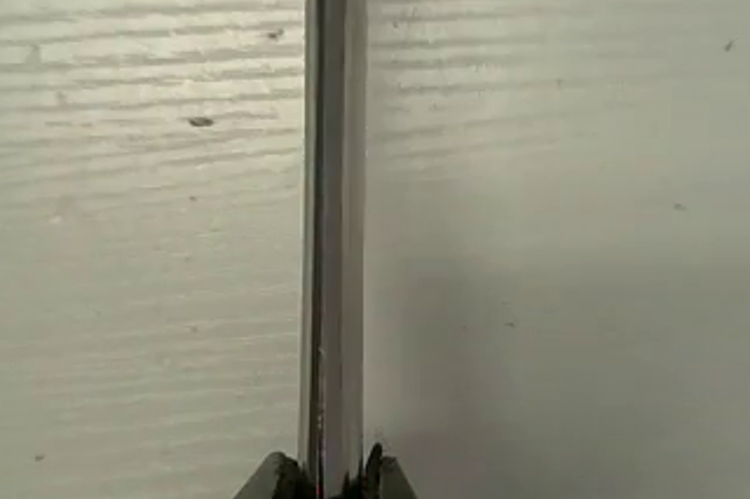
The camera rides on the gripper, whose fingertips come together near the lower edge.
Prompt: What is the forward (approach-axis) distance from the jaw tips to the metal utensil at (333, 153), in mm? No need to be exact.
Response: approximately 70 mm

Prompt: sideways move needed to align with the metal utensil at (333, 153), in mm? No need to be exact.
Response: left by 2 mm

